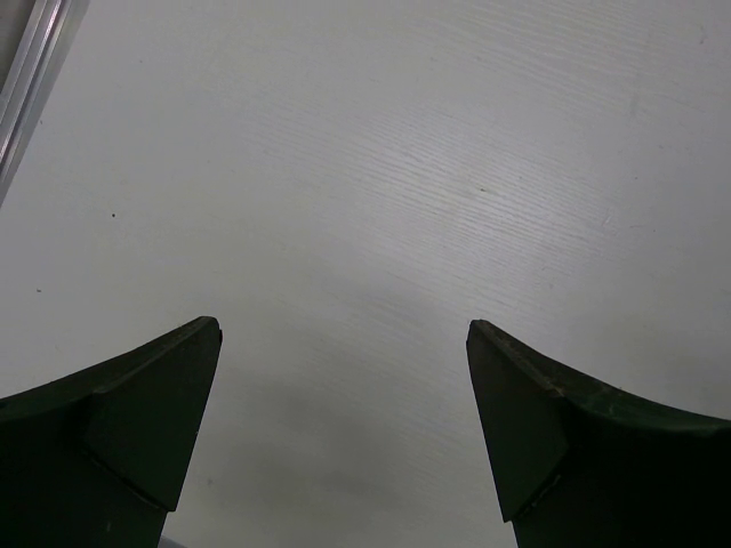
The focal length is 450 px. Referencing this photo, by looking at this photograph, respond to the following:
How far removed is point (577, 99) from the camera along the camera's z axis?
28.7 cm

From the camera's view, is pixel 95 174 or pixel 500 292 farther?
pixel 95 174

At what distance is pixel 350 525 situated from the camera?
28.8 centimetres

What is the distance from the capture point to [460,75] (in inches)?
11.52

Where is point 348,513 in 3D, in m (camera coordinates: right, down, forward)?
(-0.005, 0.152, 0.288)

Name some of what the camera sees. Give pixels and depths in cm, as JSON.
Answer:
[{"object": "bare table", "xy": [377, 171], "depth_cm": 29.5}]

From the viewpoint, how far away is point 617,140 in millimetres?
285

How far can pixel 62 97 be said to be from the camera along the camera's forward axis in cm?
31.1

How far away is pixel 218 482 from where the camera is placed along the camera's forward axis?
295mm

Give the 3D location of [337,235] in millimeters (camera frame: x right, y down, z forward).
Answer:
(-13, -28, 295)

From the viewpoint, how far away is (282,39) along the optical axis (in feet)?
0.989

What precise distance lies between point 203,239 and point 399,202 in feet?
0.436

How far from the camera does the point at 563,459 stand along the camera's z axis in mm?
79

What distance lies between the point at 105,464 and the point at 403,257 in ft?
0.741

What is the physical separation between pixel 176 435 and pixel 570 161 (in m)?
0.276

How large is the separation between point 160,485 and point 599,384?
10.3cm

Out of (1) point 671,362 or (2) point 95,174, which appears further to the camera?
(2) point 95,174
